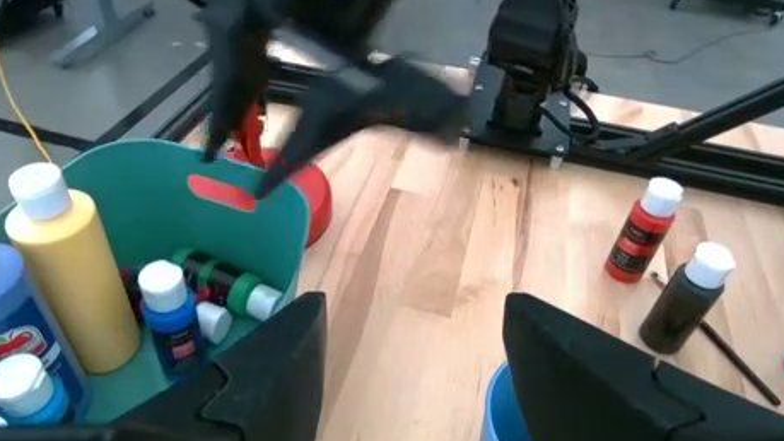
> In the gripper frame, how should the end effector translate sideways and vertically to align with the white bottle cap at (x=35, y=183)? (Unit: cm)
20.1 centimeters left, then 2.9 centimeters down.
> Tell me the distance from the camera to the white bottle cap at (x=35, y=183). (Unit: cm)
31.3 centimeters.
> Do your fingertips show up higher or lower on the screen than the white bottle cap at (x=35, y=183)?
Lower.
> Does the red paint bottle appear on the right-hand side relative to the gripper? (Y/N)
Y.
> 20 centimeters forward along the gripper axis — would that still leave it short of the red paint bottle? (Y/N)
Y.
